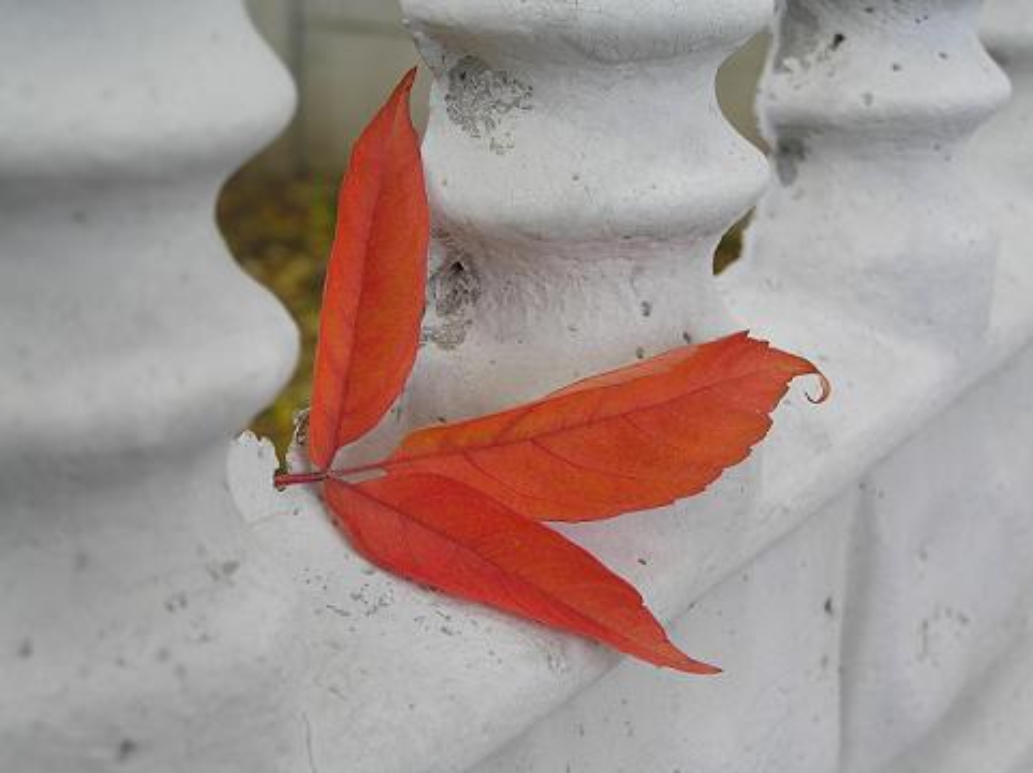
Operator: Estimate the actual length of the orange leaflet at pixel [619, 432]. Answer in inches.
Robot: 3.0
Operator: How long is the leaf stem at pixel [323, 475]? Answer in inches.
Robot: 0.8
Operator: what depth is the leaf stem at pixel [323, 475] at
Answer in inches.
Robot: 16.7
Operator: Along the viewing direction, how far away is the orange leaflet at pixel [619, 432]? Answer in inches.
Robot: 16.3
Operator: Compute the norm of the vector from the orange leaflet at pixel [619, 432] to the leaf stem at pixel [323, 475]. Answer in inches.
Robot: 2.1
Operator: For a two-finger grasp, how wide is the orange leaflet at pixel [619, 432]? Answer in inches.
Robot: 0.9
